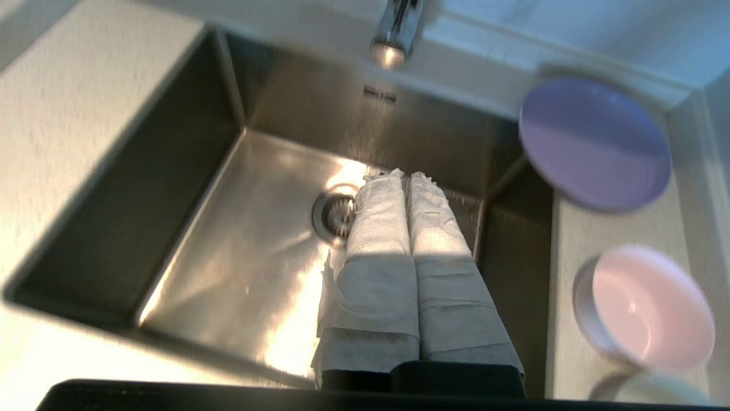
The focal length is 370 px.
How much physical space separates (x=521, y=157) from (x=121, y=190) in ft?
1.778

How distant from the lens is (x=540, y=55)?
51.9cm

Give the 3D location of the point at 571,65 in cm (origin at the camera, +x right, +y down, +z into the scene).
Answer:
(29.0, -19.9, 51.7)

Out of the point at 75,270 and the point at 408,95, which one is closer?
the point at 75,270

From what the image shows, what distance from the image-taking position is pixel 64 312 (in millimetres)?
336

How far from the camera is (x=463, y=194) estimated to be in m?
0.683

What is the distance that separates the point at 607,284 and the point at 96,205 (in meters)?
0.560

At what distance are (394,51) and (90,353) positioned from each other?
0.451m

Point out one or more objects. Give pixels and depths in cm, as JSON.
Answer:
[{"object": "lilac plate", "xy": [595, 143], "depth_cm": 47.2}]

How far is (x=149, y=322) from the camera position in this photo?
0.528 m

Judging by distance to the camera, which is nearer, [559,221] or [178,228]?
[559,221]

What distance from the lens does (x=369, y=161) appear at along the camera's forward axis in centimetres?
68.0

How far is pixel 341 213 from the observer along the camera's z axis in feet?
2.156

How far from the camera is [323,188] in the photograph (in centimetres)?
67.8

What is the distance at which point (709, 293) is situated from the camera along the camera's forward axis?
0.391 meters

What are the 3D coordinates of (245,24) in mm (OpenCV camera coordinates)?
(-170, -257, 519)

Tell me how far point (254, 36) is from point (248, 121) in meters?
0.193
